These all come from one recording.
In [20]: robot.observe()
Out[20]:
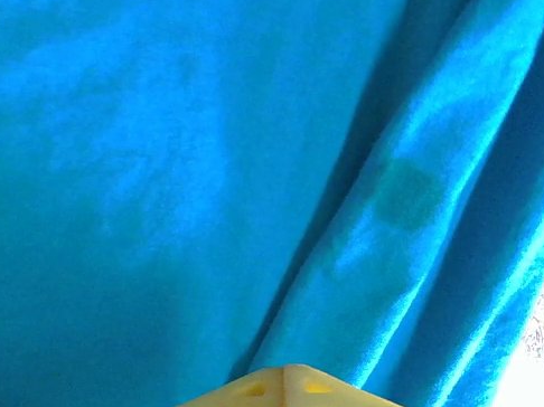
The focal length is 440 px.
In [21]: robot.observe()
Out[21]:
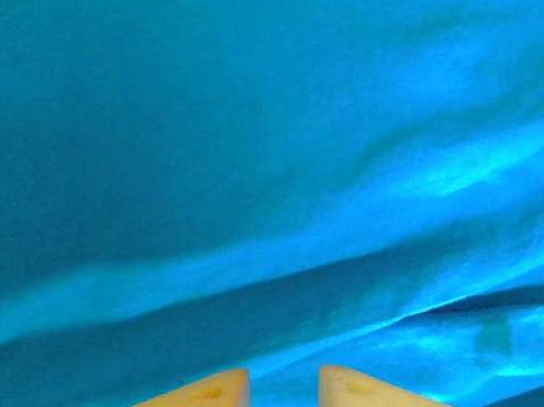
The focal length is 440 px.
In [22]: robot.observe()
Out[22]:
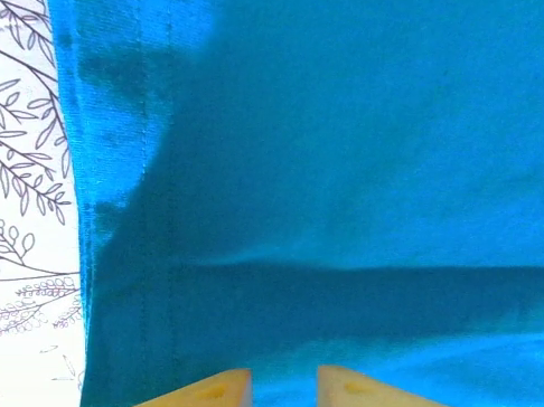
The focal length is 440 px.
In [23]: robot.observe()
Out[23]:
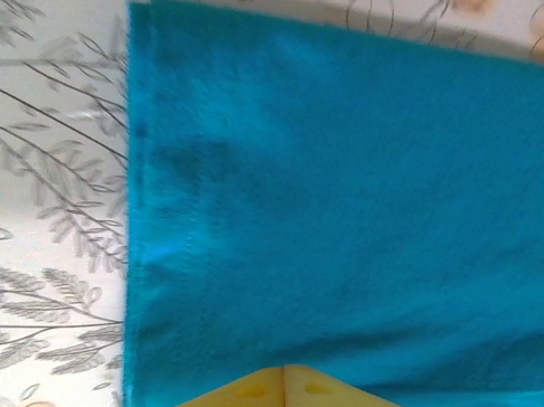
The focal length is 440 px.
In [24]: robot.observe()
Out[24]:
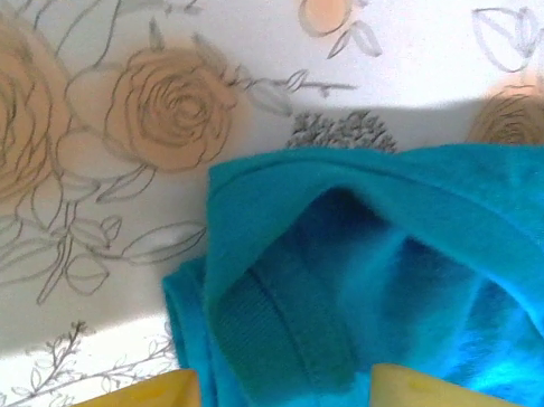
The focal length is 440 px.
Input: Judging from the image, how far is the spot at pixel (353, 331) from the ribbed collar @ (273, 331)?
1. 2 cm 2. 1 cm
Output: 1.
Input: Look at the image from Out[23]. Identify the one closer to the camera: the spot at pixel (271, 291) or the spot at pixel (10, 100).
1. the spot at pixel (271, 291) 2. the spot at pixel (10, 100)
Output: 2.
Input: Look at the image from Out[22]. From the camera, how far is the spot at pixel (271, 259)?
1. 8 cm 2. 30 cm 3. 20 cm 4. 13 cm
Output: 4.
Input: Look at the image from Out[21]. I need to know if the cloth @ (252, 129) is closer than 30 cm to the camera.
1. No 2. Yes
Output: 2.
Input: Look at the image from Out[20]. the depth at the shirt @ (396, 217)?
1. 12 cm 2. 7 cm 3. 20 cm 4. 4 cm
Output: 1.
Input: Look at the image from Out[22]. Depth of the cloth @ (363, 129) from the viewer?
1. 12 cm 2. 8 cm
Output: 1.
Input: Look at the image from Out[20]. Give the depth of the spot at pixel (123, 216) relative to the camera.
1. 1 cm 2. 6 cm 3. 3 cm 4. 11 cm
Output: 4.
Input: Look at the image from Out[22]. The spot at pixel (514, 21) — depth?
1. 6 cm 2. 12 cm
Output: 2.
